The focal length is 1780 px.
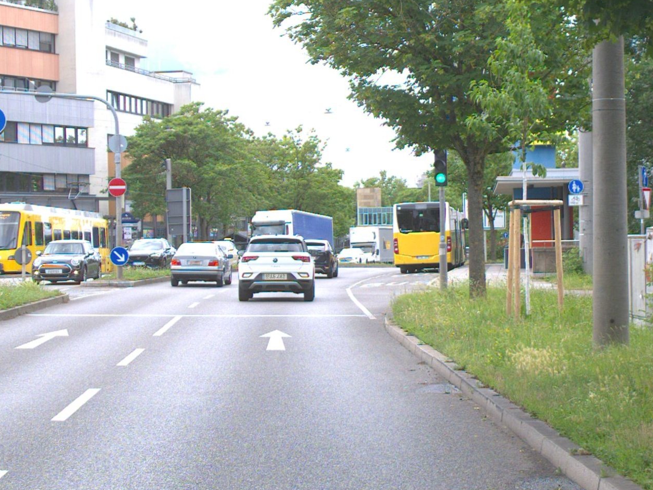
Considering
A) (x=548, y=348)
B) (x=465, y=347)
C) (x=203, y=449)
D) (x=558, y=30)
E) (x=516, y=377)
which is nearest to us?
(x=203, y=449)

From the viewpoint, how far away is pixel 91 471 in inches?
449

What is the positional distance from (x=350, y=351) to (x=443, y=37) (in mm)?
7912

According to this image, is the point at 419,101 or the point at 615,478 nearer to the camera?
the point at 615,478

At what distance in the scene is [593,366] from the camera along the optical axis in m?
16.2

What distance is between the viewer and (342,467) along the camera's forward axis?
11429 mm

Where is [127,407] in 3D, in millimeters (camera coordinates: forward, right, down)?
(15287, -1721, 1396)

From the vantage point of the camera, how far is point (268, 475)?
11.0 meters

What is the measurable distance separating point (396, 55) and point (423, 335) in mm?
7678

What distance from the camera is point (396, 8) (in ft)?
99.3

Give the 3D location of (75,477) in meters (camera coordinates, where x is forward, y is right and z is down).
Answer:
(10.92, -1.55, 1.42)

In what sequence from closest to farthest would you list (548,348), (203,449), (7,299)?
(203,449), (548,348), (7,299)

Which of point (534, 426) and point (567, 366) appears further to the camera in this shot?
point (567, 366)

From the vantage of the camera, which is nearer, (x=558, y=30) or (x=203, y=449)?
(x=203, y=449)

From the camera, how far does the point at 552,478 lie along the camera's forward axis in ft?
36.1

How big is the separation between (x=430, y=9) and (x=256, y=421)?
663 inches

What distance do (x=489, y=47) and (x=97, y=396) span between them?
14.1 m

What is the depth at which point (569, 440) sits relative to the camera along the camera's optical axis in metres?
11.8

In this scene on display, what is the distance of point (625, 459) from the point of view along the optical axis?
10.3 m

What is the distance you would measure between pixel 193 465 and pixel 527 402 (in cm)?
389

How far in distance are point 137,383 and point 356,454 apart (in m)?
5.95

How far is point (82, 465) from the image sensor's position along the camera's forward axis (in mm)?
11474

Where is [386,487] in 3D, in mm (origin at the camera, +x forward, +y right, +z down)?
(10640, 361, 1439)
